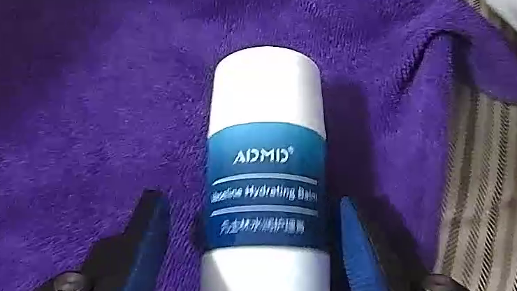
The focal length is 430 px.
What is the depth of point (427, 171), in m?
0.115
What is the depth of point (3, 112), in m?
0.159
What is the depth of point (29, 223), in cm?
13.6
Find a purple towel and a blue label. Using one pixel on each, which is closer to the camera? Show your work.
Purple towel: pixel (68, 43), depth ≈ 17.6 cm
Blue label: pixel (266, 188), depth ≈ 10.9 cm
Comparison: 10.9 < 17.6
Closer to the camera: blue label
